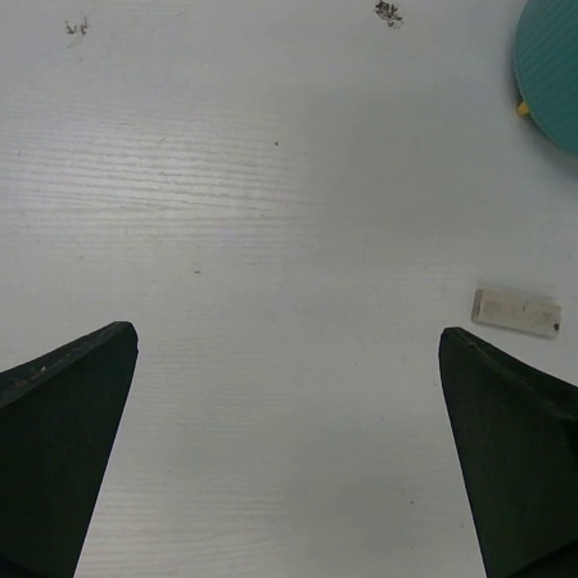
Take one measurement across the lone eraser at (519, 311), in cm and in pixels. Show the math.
Real size ≈ 5.7 cm
Edges: (473, 301), (560, 320)
Size in the image = √((560 − 473)² + (320 − 301)²) = 89 px
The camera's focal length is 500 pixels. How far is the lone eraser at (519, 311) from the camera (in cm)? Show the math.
Distance = focal length × real size / size in the image = 500 × 5.7 / 89 = 32.0 cm
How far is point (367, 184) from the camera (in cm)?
32.0
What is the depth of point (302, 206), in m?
0.315
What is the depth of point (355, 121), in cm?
32.2
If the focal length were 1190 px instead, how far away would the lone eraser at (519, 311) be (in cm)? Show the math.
Distance = focal length × real size / size in the image = 1190 × 5.7 / 89 = 76.2 cm
